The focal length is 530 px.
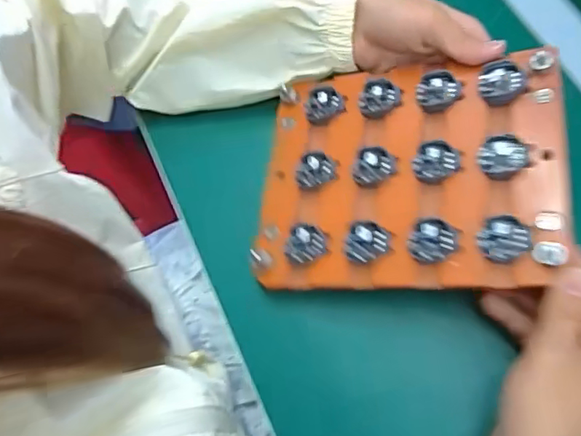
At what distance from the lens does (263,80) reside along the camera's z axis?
0.383 m

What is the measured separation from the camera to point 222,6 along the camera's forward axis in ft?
1.146

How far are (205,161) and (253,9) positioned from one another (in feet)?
0.370

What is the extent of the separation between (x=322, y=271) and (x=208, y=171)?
0.410 feet

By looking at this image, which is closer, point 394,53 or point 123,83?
point 394,53

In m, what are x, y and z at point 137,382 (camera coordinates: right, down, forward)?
(-0.070, 0.078, 0.272)

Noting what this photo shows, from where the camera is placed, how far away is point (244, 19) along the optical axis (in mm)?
350

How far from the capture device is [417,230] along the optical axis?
30.1 cm

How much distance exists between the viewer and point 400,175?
0.322 meters

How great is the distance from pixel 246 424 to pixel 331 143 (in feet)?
0.766

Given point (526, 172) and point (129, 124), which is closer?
point (526, 172)

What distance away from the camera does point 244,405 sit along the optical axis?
1.479ft

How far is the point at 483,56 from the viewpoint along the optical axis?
0.316m

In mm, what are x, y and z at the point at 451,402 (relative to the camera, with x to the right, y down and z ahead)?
(95, 108, 307)

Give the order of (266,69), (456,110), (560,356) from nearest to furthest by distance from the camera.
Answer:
(560,356), (456,110), (266,69)

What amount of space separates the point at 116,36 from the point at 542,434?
352 millimetres

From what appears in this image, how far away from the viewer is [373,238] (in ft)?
1.030

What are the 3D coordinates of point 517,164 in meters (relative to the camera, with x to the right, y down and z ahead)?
(0.130, -0.031, 0.289)

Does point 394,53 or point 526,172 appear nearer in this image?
point 526,172

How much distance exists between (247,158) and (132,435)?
198 mm

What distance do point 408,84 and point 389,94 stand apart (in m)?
0.014

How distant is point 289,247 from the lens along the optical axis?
33.7 centimetres

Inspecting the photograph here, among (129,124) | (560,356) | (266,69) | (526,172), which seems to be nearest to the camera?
(560,356)
